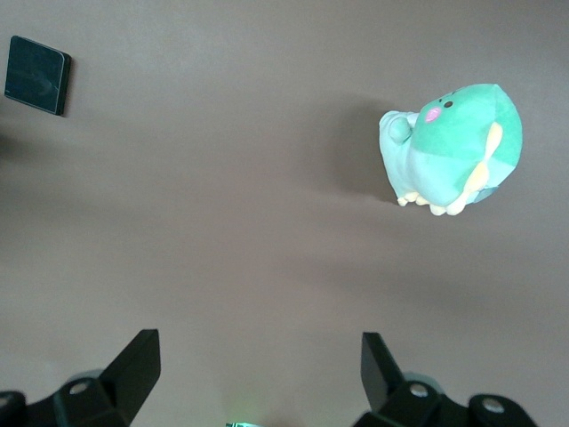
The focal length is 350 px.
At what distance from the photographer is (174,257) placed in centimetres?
55.1

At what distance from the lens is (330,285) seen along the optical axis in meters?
0.56

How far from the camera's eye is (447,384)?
60.7cm

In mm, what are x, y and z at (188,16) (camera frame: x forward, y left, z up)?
(458, 132, 266)

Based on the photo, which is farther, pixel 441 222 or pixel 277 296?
pixel 277 296

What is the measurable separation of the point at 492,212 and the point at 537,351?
27.2 centimetres

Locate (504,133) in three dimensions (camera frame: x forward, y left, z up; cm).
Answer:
(31.9, -20.4, 7.6)

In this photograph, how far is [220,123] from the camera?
0.49 meters

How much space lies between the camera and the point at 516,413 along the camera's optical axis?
0.09m

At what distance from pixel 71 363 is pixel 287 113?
0.58 m

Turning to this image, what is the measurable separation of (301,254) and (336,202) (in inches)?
3.93

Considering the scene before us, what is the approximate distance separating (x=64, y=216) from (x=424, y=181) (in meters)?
0.53

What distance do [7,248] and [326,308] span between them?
529mm

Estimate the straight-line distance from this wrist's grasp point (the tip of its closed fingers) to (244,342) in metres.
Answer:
0.46

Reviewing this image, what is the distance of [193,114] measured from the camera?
1.613 feet

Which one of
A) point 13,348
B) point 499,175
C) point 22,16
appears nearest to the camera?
point 499,175

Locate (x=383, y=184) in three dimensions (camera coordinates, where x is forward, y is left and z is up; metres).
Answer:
(0.515, -0.145, 0.045)

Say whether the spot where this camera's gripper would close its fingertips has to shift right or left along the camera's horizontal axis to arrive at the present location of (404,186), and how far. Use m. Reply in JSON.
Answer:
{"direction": "right", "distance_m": 0.167}

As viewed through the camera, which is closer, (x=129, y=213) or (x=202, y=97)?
(x=202, y=97)

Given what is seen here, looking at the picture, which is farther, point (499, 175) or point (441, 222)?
point (441, 222)

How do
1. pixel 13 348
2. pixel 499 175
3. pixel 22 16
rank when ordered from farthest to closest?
pixel 13 348, pixel 22 16, pixel 499 175

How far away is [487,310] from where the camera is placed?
56.6cm

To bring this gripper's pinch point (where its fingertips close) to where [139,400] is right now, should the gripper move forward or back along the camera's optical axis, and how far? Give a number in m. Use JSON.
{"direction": "back", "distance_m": 0.037}

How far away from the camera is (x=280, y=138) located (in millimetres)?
499

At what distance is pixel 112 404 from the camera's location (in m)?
0.11

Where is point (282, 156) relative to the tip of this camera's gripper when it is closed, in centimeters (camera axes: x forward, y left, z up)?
(34.2, -0.4, 14.6)

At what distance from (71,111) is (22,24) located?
0.12 m
